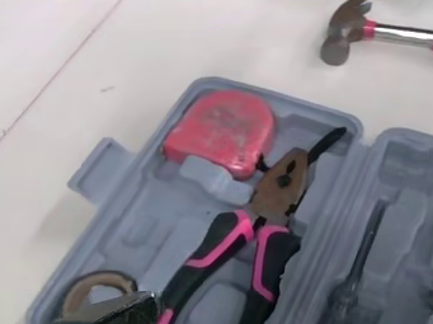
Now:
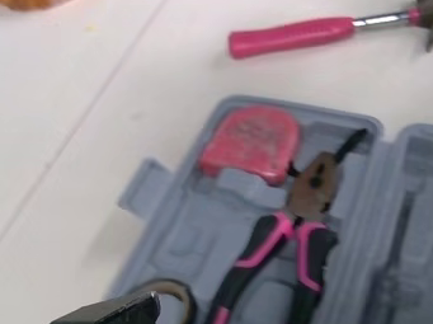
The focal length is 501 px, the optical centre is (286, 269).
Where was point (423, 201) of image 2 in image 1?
[395, 212]
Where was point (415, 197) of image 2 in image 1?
[387, 208]
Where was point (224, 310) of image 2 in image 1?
[169, 311]
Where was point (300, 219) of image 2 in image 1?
[262, 219]
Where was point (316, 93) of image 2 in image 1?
[299, 82]
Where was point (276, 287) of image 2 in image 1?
[228, 291]
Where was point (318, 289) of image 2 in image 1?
[271, 298]
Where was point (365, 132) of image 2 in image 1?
[344, 131]
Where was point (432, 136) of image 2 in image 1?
[413, 143]
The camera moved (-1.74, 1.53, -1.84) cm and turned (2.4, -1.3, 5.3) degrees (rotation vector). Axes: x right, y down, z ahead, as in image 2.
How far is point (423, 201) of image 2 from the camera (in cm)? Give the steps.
Match in image 1: (395, 212)
Lens distortion: small
Without the rotation = (395, 212) rotated by (-2.4, 1.3, -5.3) degrees = (402, 223)
Disparity in y = 223 − 201 = 22 px
Pixels from centre = 223 − 269 = -46 px
Depth = (focal length × move down − pixels from centre × move ahead) / disparity = (501 × 1.53 − (-46) × (-1.84)) / 22 = (766.53 − 84.64) / 22 = 681.89 / 22 = 31.0 cm
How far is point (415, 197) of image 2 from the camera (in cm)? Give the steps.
Match in image 1: (387, 208)
Lens distortion: small
Without the rotation = (387, 208) rotated by (-2.4, 1.3, -5.3) degrees = (393, 219)
Disparity in x = 393 − 415 = -22 px
Pixels from centre = 393 − 286 = 107 px
Depth = (focal length × move right − pixels from centre × move ahead) / disparity = (501 × (-1.74) − 107 × (-1.84)) / (-22) = (-871.74 − (-196.88)) / (-22) = -674.86 / (-22) = 30.7 cm
